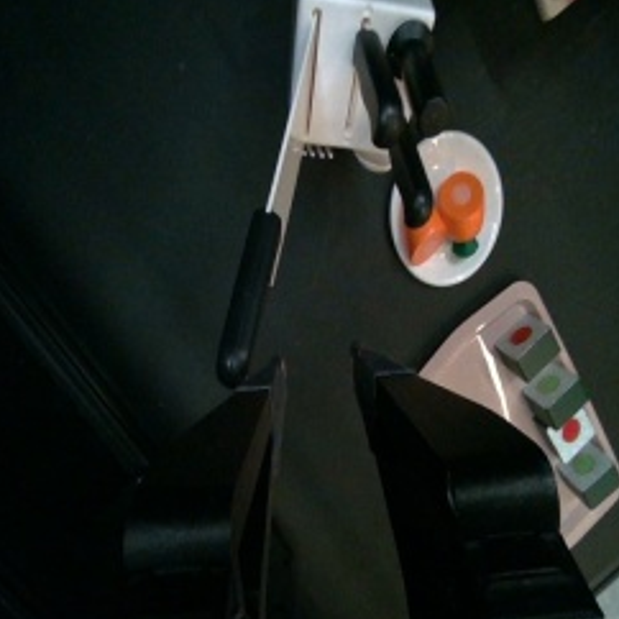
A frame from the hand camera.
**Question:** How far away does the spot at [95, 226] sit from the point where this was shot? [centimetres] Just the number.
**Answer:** 33.6

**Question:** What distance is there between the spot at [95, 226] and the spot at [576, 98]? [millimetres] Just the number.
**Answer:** 408

